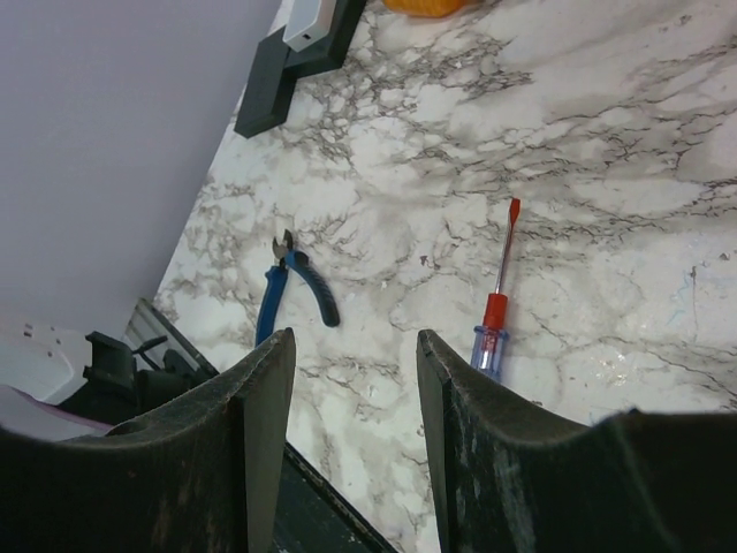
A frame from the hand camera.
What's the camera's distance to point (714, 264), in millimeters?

Approx. 248 millimeters

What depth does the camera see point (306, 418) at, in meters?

Approx. 0.429 meters

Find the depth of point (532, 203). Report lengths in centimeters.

Approx. 33.5 centimeters

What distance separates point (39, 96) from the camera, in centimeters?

Approx. 62.8 centimeters

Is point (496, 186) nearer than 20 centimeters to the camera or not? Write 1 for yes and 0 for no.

0

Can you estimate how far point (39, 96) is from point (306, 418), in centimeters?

Approx. 59.8 centimeters

